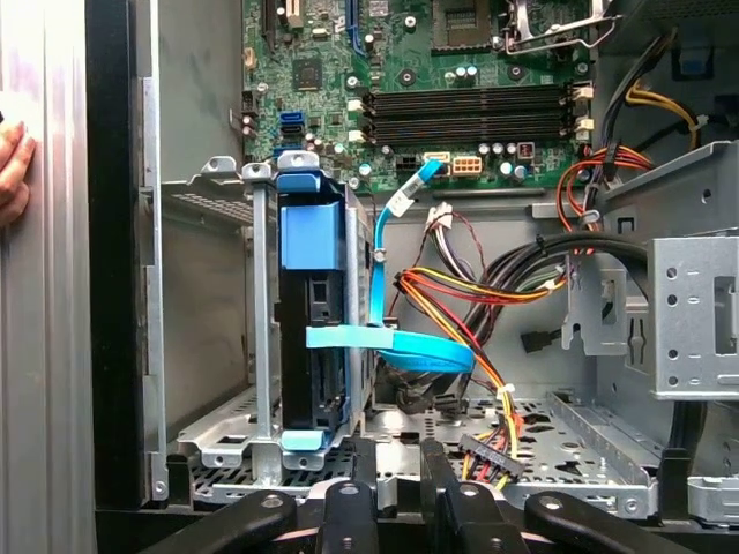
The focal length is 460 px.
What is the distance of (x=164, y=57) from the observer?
24.0 cm

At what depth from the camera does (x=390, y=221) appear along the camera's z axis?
1.106ft

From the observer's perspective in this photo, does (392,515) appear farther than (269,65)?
No

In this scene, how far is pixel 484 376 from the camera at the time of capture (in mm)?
333

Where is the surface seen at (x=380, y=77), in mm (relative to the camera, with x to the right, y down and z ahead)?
(8, -146, 324)

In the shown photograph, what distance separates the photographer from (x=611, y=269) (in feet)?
0.879

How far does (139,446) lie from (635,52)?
0.381 meters

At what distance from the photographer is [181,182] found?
19.2cm

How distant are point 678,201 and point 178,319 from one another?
10.05 inches

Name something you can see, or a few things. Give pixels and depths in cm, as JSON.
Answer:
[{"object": "disk", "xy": [313, 347], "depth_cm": 19.1}, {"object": "connector", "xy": [491, 456], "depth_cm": 16.6}]

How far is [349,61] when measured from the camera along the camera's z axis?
0.327 meters

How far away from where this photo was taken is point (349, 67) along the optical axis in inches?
12.86

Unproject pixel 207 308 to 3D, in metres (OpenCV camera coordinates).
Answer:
(-0.100, 0.016, 0.280)

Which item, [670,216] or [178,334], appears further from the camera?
[178,334]

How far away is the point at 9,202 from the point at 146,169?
0.844 feet

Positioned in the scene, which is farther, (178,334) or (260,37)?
(260,37)

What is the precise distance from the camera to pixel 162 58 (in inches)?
9.39

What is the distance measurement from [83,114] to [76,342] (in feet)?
0.612
